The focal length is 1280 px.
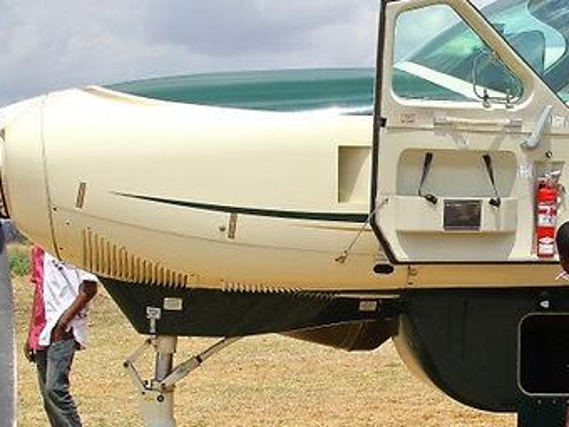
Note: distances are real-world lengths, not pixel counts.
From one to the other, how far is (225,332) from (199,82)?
1297 millimetres

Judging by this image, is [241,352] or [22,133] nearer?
[22,133]

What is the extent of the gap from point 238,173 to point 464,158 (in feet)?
3.57

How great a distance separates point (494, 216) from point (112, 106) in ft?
6.32

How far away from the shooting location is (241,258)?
6.36 metres

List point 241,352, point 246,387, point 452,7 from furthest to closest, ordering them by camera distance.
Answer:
point 241,352 → point 246,387 → point 452,7

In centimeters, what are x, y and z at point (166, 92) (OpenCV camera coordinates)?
(-57, -59, 652)

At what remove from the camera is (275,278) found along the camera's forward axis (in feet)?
21.1

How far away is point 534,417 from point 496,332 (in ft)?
1.62

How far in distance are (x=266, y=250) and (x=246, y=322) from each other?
0.59 m

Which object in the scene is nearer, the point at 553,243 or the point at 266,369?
the point at 553,243

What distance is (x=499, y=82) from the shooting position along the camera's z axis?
6.25 metres

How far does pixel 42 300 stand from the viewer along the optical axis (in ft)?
28.4

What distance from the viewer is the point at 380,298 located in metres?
6.73

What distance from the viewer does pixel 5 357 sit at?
6570 mm

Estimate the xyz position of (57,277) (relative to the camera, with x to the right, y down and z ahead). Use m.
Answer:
(-1.45, 0.42, 8.62)

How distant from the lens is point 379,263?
634 cm

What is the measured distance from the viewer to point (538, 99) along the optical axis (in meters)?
6.15

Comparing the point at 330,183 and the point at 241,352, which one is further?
the point at 241,352

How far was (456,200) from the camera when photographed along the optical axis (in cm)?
611

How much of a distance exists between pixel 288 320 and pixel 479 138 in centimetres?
145

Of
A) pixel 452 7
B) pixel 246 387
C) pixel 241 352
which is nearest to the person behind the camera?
pixel 452 7

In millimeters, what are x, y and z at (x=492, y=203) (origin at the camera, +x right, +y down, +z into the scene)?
(1006, -51, 6146)
